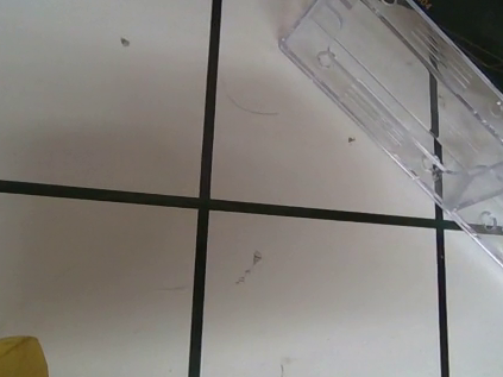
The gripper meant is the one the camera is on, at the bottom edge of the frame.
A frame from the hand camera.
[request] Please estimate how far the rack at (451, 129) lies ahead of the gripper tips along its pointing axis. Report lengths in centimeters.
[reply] 12.9
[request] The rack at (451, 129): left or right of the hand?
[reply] right
